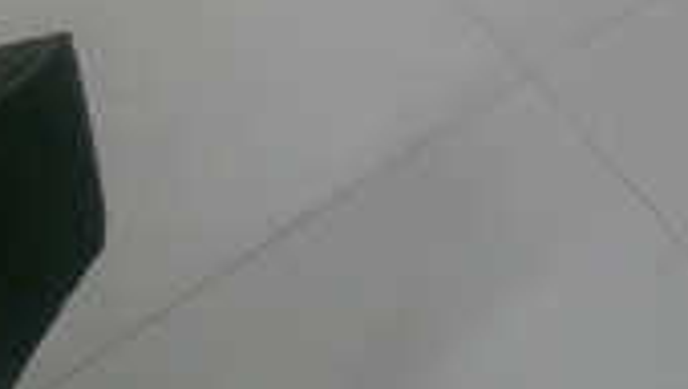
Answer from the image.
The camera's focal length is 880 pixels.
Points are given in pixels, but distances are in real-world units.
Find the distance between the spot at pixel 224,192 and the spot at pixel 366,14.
5.9 cm
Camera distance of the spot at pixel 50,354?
17.0 cm
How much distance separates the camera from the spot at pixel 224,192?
18.8 cm
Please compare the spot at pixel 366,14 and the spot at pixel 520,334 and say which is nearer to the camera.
the spot at pixel 520,334
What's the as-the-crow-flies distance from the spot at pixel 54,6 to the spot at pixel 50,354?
7.9 cm
